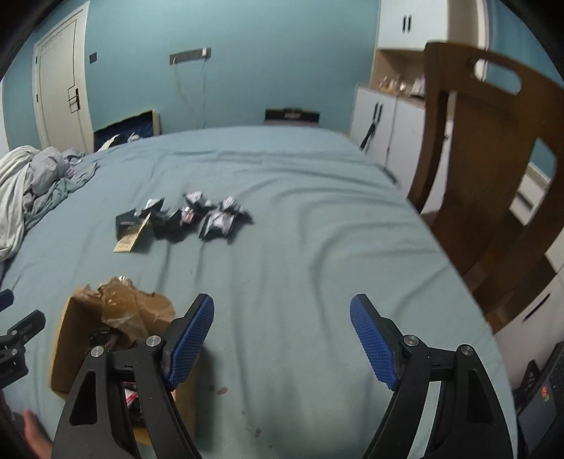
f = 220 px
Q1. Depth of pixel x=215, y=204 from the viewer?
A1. The distance from the camera to pixel x=215, y=204 is 16.6 inches.

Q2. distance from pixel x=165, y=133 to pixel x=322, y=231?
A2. The segment joining pixel x=165, y=133 and pixel x=322, y=231 has a length of 68.7 inches.

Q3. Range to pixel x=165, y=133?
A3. From where the picture was taken, pixel x=165, y=133 is about 58.0 inches away.

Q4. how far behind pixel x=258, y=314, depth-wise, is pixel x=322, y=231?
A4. Pixel x=322, y=231 is farther from the camera than pixel x=258, y=314 by 4.6 inches.

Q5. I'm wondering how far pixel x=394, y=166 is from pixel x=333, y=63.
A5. Between pixel x=333, y=63 and pixel x=394, y=166, the distance is 39.3 inches.

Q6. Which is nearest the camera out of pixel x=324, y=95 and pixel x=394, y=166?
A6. Checking pixel x=324, y=95 against pixel x=394, y=166, the one with less depth is pixel x=394, y=166.

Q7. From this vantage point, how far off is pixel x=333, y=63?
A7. The distance from the camera to pixel x=333, y=63 is 50.5 inches.

